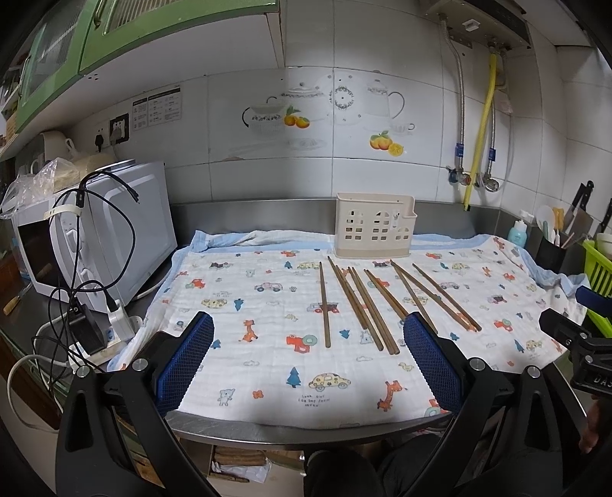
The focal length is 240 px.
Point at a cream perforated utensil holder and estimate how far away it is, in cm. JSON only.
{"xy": [375, 226], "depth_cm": 52.2}
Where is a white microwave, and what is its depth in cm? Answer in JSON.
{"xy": [109, 235], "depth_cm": 30.8}
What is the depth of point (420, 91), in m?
0.506
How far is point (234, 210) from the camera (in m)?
0.605
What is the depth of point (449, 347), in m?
0.074
